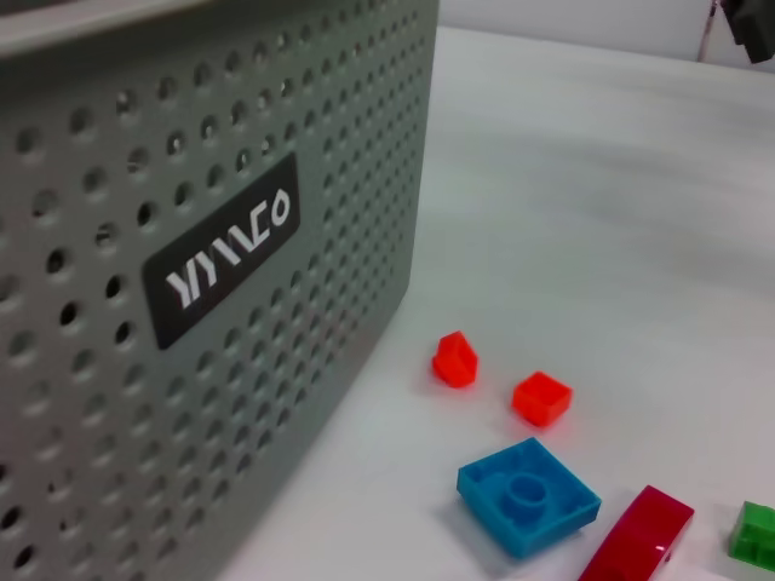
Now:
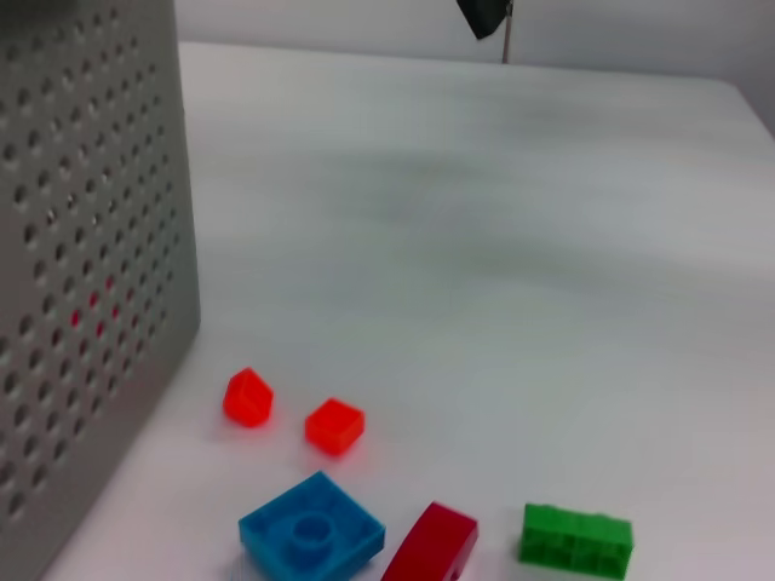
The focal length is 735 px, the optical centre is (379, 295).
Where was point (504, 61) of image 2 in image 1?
[699, 59]
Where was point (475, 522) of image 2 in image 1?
[692, 511]
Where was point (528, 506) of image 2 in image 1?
[748, 504]
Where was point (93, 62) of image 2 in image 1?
[388, 30]
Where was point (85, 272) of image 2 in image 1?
[353, 222]
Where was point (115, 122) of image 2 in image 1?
[391, 89]
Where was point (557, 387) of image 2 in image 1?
[768, 395]
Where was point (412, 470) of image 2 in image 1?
[617, 452]
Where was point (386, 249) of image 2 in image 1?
[582, 237]
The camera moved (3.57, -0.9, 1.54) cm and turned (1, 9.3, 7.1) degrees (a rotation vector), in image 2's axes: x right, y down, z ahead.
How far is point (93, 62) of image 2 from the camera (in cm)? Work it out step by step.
Match in image 1: (388, 30)
Lens distortion: small
Corrected for the turn = (388, 30) rotated by (-1, -9.3, -7.1) degrees = (236, 49)
Disparity in x = 236 - 93 = 143 px
Pixels from centre = 236 - 379 = -143 px
Depth = (focal length * move right - pixels from centre * move ahead) / disparity = (735 * 3.57 - (-143) * 1.54) / 143 = (2623.95 - (-220.22)) / 143 = 2844.17 / 143 = 19.9 cm
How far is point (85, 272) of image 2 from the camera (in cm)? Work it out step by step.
Match in image 1: (353, 222)
Lens distortion: small
Corrected for the turn = (353, 222) rotated by (-1, -9.3, -7.1) degrees = (224, 245)
Disparity in x = 224 - 85 = 139 px
Pixels from centre = 224 - 379 = -155 px
Depth = (focal length * move right - pixels from centre * move ahead) / disparity = (735 * 3.57 - (-155) * 1.54) / 139 = (2623.95 - (-238.7)) / 139 = 2862.65 / 139 = 20.6 cm
